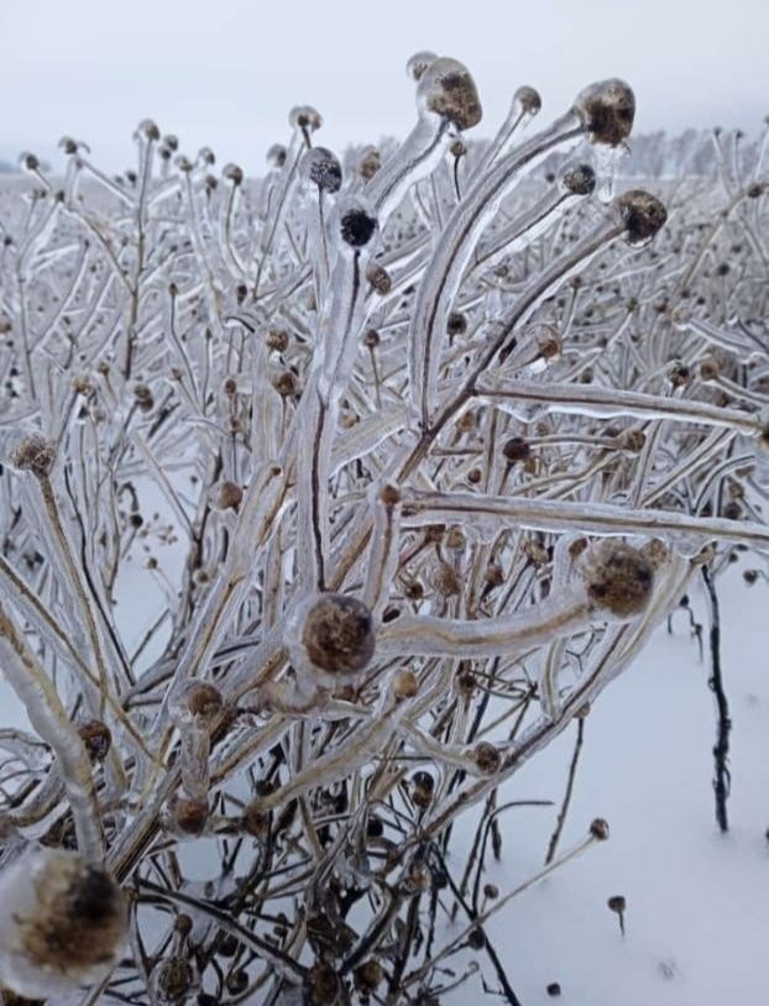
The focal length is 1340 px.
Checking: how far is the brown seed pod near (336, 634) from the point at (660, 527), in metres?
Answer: Approximately 0.07 metres.
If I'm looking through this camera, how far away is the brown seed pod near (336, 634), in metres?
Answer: Maybe 0.20 metres.
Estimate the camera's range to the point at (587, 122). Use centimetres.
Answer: 23 centimetres from the camera.
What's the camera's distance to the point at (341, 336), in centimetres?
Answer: Depth: 23 centimetres.
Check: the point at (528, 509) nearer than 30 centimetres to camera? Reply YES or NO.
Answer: YES.
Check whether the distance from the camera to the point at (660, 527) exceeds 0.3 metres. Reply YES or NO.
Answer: NO.
